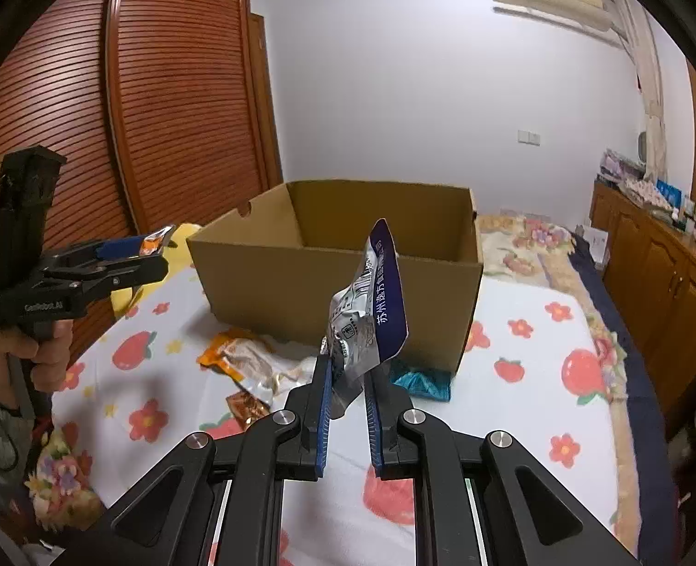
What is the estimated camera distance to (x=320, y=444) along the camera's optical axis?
0.232ft

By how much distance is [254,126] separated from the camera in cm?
110.8

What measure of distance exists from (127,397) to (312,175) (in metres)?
2.246

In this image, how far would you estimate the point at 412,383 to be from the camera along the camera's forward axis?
0.235 meters

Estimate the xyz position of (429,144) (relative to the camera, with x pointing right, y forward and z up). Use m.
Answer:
(0.576, 1.780, 0.981)

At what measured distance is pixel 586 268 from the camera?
84.7cm

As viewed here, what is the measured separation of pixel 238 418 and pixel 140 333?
9.42 inches

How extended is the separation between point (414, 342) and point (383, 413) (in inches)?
6.97

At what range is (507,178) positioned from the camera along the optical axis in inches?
66.75

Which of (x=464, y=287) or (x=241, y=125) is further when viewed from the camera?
(x=241, y=125)

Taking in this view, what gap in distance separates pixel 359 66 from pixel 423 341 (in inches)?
82.64

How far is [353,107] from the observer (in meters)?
1.800

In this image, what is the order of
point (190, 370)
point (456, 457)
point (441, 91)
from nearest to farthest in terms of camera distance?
1. point (456, 457)
2. point (190, 370)
3. point (441, 91)

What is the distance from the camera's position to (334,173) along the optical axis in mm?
2158

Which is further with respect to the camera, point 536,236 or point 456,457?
point 536,236

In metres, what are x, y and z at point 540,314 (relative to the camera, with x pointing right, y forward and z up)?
(0.249, 0.306, -0.040)

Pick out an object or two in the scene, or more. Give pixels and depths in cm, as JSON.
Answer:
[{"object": "orange packet", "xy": [243, 353], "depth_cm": 27.1}, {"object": "teal wrapper", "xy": [418, 383], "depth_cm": 23.6}, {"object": "blue pouch", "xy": [375, 307], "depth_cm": 9.7}]

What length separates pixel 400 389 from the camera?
0.297ft
